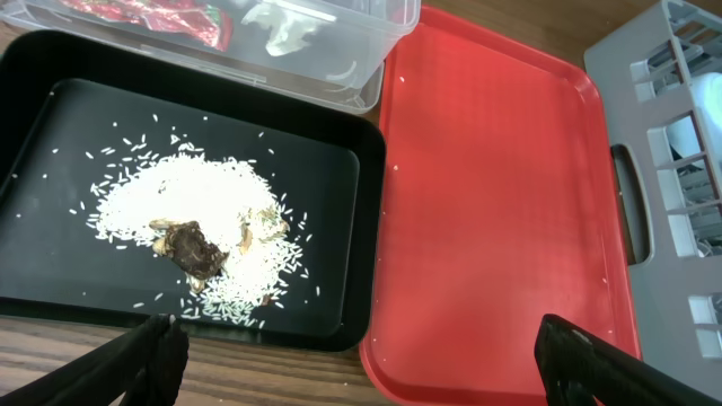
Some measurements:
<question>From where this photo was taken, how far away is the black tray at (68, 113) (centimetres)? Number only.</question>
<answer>26.9</answer>
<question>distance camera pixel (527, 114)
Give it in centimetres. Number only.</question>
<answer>43.0</answer>
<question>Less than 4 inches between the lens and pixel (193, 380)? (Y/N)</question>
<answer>N</answer>
